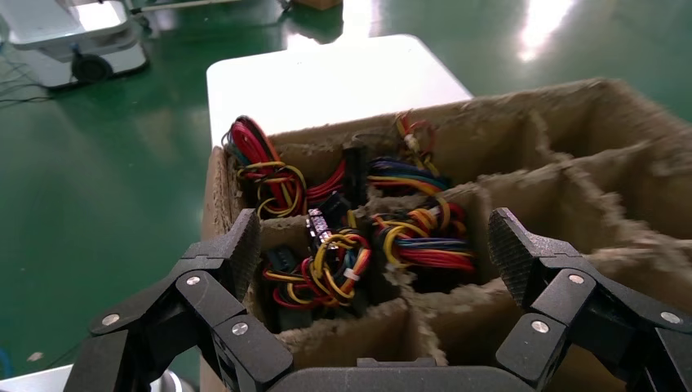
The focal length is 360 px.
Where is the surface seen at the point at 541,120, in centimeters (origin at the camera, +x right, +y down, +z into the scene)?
(19.1, -7.9, 35.0)

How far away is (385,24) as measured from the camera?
2222 mm

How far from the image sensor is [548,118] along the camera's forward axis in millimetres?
355

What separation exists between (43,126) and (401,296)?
2158 millimetres

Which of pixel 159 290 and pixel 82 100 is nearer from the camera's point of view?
pixel 159 290

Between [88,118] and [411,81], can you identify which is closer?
[411,81]

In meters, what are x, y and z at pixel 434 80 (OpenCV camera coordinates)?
(0.193, -0.268, 0.796)

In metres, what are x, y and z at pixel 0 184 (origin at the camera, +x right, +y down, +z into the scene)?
(-1.454, -0.063, 1.476)

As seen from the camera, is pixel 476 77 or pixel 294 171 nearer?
pixel 294 171

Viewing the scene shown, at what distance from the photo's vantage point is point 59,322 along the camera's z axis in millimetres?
1107

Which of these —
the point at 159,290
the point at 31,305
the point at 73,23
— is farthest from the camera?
the point at 73,23

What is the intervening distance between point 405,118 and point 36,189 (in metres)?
1.762

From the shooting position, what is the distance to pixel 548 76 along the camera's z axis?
183.9cm

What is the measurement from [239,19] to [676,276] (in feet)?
8.624

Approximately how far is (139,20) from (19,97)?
0.878 m

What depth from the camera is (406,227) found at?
258 mm

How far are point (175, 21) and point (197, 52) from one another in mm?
474

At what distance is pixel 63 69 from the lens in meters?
1.826

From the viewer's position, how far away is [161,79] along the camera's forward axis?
6.461 ft

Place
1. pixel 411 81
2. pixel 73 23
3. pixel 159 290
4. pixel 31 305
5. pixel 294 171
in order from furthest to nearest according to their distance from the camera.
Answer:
pixel 73 23 > pixel 31 305 > pixel 411 81 > pixel 294 171 > pixel 159 290

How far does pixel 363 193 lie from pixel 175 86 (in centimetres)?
199.5

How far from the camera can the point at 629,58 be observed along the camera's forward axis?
6.396 ft

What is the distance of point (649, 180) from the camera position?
1.048 feet
